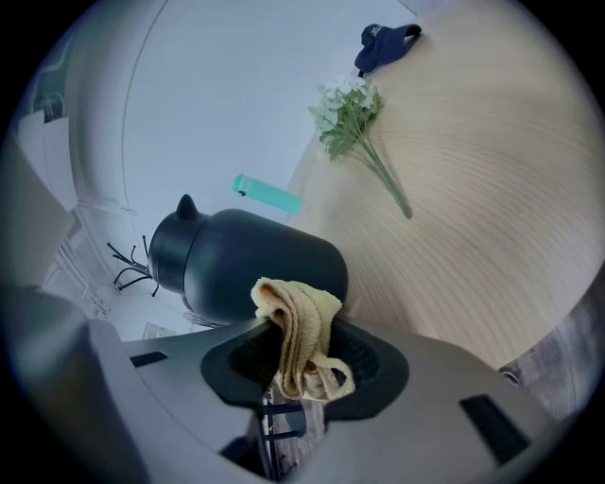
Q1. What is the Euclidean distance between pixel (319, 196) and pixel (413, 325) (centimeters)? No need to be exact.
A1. 32 cm.

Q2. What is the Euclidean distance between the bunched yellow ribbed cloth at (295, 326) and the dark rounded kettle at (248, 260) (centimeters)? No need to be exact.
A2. 7 cm.

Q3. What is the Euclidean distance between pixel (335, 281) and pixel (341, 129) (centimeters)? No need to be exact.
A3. 26 cm.

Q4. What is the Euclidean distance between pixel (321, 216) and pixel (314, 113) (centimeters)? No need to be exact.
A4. 21 cm.

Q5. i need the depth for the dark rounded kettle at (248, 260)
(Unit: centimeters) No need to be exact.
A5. 12 cm.

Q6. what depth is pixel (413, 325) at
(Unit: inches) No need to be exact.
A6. 3 in.

